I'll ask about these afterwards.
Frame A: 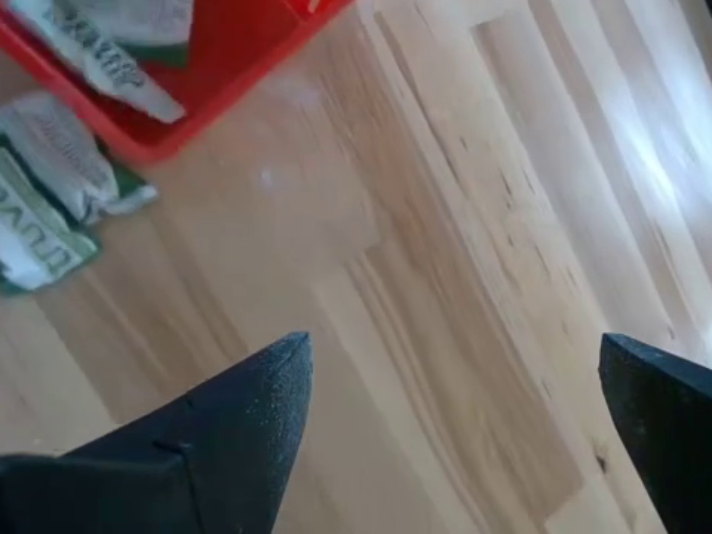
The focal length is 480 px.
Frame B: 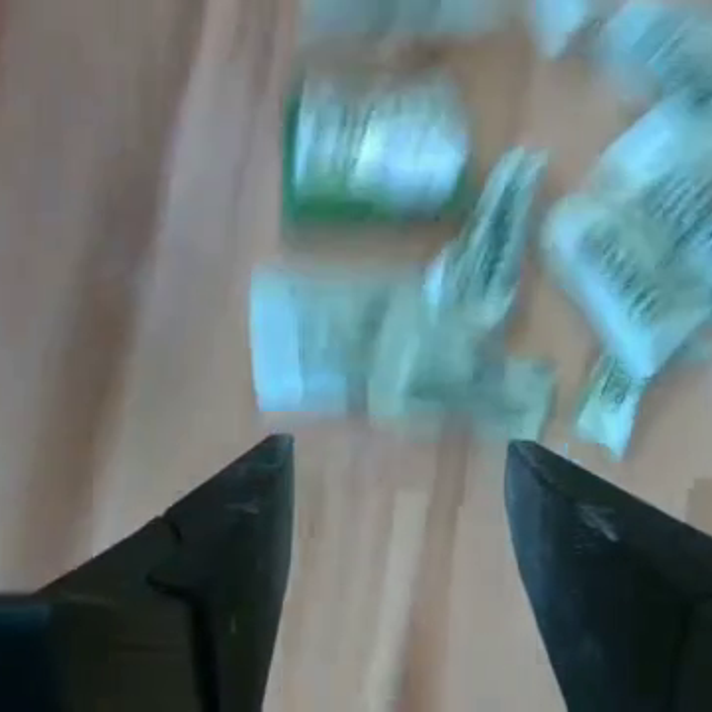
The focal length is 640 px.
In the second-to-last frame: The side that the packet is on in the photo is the left.
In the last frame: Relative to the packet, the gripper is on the left.
